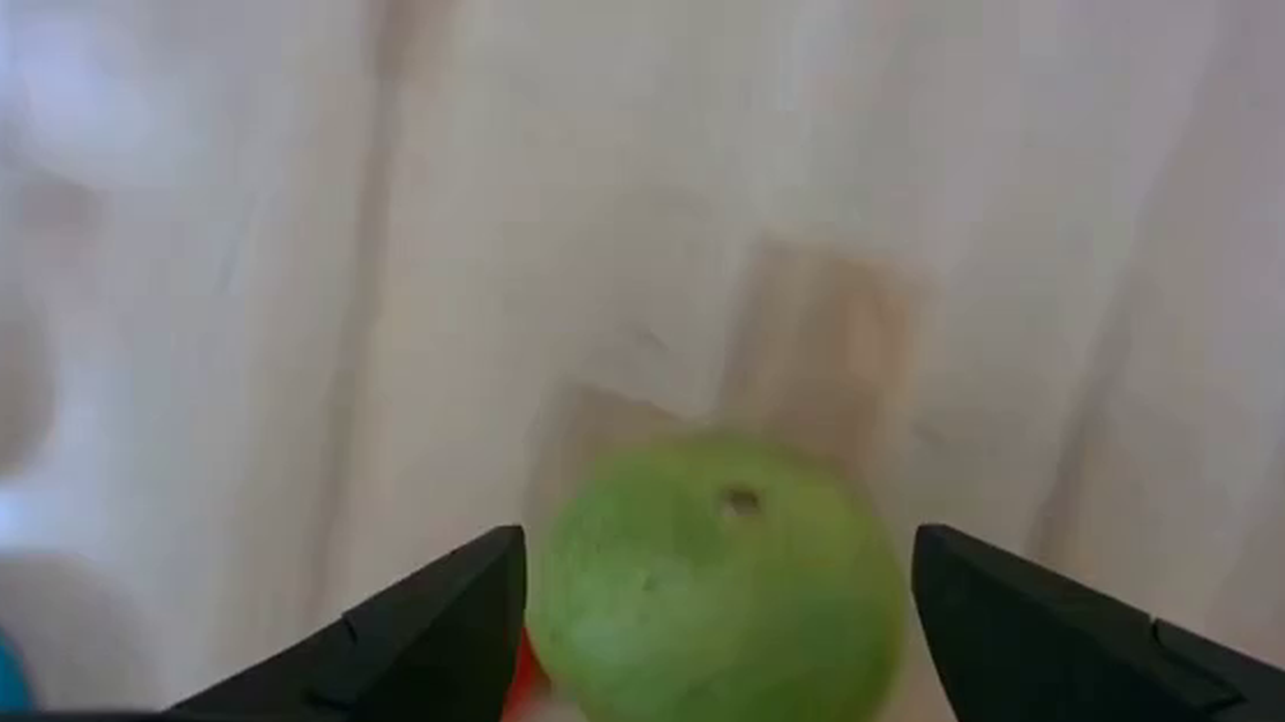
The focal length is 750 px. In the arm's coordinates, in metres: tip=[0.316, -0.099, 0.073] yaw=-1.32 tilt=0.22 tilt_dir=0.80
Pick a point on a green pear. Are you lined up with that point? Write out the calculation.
Green pear: at (718, 605)
Spot straight below the gripper: (731, 503)
Gap right in the image ≈ -0.002 m
Gap up in the image ≈ -0.016 m
Image right, in the arm's axes = (cos(yaw), sin(yaw)) = (cos(-1.32), sin(-1.32)) = (0.248, -0.969)
Image up, in the arm's axes = (-sin(yaw), cos(yaw)) = (0.969, 0.248)
Move = gap right × image right + gap up × image up = -0.002 × (0.248, -0.969) + (-0.016) × (0.969, 0.248) = (-0.016, -0.002) m
New position = tip + move = (0.316, -0.099) + (-0.016, -0.002) = (0.300, -0.101) m
Distance to move = √((-0.016)² + (-0.002)²) = 0.016 m
Lined up (within 0.02 m)? 0.016 < 0.02, so yes
